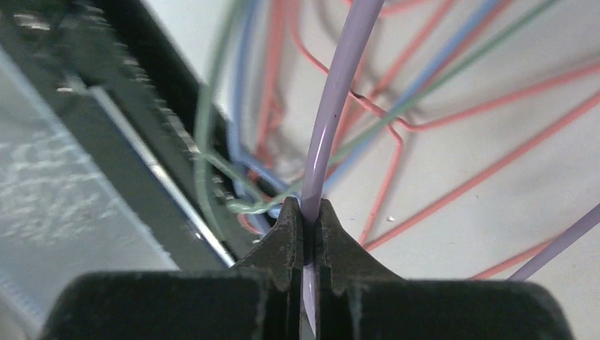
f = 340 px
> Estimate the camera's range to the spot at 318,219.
0.115 metres.
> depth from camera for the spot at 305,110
0.235 metres.
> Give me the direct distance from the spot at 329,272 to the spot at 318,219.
0.042 metres.
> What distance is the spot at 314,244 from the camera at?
0.094 metres.
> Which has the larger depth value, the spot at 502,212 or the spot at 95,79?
The spot at 95,79.
